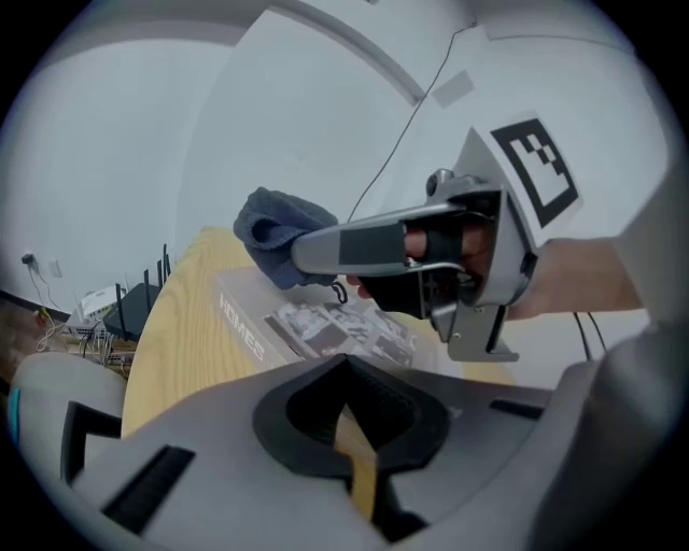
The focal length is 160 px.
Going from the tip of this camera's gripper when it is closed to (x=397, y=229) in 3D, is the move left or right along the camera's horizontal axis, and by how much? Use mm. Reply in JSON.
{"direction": "right", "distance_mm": 24}

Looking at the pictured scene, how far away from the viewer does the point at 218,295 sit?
0.436 ft

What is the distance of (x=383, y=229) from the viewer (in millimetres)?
95

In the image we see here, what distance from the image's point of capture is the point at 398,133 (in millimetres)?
517

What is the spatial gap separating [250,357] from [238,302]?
0.048 metres

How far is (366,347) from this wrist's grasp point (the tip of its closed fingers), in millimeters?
38

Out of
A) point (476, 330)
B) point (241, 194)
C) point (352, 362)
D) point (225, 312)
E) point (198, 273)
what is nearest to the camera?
point (352, 362)

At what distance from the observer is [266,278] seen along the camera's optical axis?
0.169 metres

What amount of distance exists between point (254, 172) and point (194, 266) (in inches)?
14.78

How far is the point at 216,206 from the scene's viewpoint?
1.297 feet

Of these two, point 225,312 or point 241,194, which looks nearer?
point 225,312

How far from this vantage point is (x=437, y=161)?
0.504m

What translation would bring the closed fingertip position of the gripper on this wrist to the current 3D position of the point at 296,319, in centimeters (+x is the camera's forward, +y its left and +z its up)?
(2.8, 5.0, 1.5)

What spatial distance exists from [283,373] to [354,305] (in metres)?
0.147

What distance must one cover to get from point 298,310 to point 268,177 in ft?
1.565

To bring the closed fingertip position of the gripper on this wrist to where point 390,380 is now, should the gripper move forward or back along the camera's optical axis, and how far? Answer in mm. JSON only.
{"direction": "back", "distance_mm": 53}

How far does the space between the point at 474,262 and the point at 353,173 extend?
58.1 centimetres

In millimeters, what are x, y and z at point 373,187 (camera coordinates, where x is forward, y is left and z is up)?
(599, -115, 353)

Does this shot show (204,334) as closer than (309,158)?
Yes

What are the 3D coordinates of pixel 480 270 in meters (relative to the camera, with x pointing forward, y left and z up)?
(0.090, -0.091, 0.003)

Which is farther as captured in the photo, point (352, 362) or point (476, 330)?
point (476, 330)

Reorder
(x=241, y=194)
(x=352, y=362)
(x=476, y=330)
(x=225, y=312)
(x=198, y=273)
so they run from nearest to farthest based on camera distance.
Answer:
(x=352, y=362), (x=476, y=330), (x=225, y=312), (x=198, y=273), (x=241, y=194)

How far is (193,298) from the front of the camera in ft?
0.452

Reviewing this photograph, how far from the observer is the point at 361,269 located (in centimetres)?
10.3

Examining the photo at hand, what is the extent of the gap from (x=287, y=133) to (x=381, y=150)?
35.4 centimetres

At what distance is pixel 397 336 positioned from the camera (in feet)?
0.587

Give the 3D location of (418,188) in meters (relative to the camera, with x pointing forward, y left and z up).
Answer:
(0.579, -0.300, 0.353)
